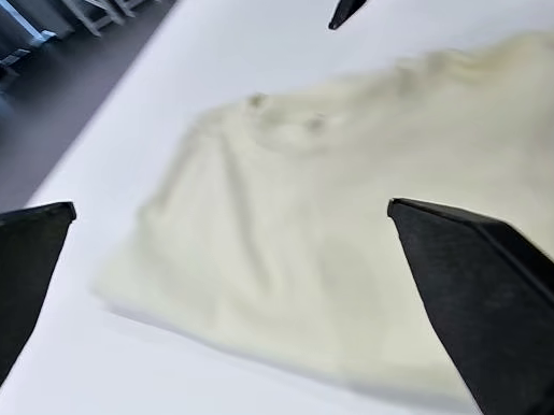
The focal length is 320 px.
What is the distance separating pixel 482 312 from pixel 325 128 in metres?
0.275

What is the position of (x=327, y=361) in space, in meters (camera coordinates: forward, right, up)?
(0.193, 0.029, -0.090)

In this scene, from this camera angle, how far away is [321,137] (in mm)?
317

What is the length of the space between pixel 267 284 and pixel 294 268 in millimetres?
24

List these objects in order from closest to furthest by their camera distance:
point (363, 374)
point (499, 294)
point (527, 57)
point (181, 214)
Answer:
1. point (499, 294)
2. point (363, 374)
3. point (527, 57)
4. point (181, 214)

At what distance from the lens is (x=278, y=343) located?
21.4cm

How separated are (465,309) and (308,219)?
19.6 cm

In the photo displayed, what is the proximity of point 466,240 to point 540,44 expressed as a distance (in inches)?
10.81

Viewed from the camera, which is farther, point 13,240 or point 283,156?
point 283,156

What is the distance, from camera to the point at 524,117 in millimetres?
227

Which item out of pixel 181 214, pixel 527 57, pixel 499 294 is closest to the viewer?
pixel 499 294

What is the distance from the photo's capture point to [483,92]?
0.831 ft

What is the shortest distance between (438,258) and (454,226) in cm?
1.0

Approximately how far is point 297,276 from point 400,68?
226 millimetres

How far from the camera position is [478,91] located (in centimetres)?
25.7

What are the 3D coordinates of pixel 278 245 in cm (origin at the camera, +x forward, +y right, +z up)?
(26.5, 0.1, -3.1)

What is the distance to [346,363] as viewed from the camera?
187 mm

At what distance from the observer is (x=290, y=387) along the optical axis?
0.194 metres

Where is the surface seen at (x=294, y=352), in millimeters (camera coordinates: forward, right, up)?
(205, 10, -90)

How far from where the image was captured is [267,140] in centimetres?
36.0

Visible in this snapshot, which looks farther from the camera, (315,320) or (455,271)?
(315,320)

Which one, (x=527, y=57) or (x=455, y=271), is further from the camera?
(x=527, y=57)

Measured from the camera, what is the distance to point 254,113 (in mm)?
407
